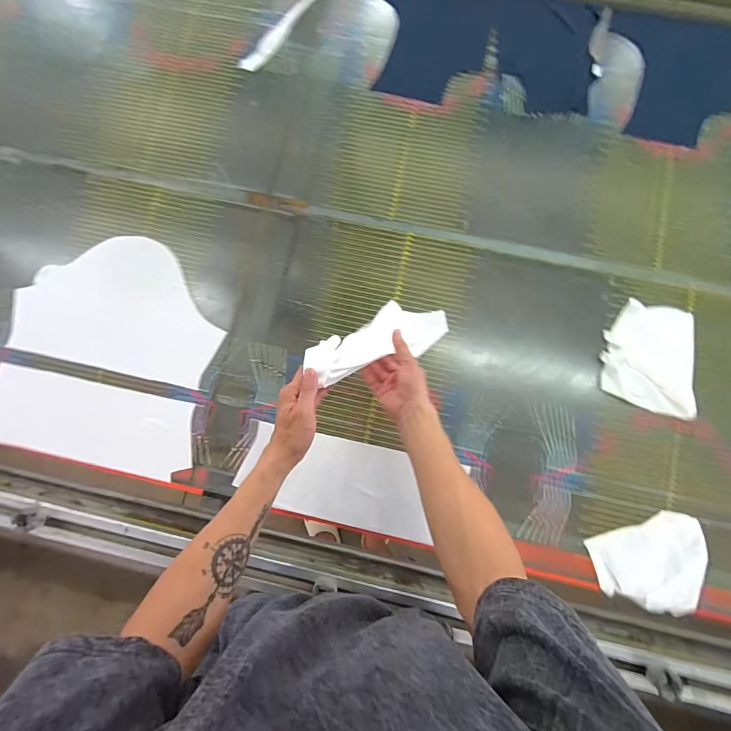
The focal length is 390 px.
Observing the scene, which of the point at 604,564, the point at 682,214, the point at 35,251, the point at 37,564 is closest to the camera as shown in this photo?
the point at 604,564

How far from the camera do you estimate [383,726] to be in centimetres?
24.4

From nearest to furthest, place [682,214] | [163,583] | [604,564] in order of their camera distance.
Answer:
[163,583]
[604,564]
[682,214]

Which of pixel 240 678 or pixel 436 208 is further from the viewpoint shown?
pixel 436 208

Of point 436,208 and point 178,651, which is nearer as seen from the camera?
point 178,651

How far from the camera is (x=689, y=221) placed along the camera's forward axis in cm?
70.7

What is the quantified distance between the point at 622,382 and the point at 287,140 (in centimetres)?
77.1

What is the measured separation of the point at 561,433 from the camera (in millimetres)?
676

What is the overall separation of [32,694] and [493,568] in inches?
16.02

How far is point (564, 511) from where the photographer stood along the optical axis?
0.655m

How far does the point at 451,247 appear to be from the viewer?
2.348 ft

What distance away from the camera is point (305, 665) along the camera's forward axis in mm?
323

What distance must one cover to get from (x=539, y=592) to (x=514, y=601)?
0.052 m

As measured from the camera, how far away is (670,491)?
665 mm

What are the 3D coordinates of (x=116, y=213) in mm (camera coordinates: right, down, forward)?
(-479, -294, 755)

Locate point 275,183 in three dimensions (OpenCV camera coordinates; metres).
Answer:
(-0.177, -0.360, 0.777)

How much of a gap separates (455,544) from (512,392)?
0.324 metres

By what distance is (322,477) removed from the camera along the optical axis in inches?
26.02

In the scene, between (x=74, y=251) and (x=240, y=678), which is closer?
(x=240, y=678)

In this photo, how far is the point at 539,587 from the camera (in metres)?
0.403

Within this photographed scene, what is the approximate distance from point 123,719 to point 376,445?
459 mm

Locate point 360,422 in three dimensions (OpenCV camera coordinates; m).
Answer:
(-0.008, 0.100, 0.688)

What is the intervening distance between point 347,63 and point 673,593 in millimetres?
1147
